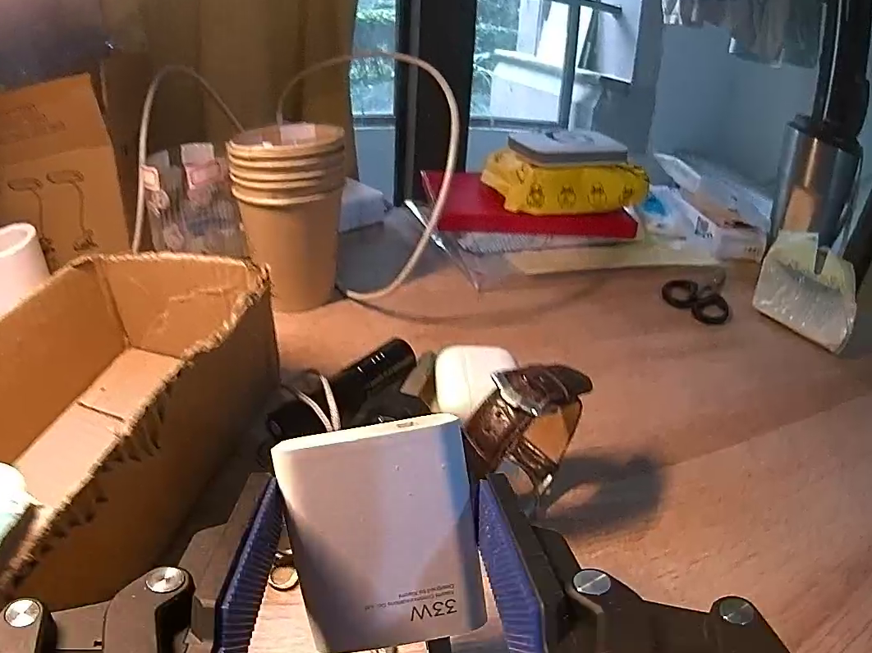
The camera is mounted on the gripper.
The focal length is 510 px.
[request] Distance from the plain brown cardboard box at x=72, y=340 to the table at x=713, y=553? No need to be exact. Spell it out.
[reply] Thirteen inches.
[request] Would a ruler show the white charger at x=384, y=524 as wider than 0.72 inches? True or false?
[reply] True.
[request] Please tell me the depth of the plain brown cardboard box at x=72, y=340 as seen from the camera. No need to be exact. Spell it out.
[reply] Ten inches.
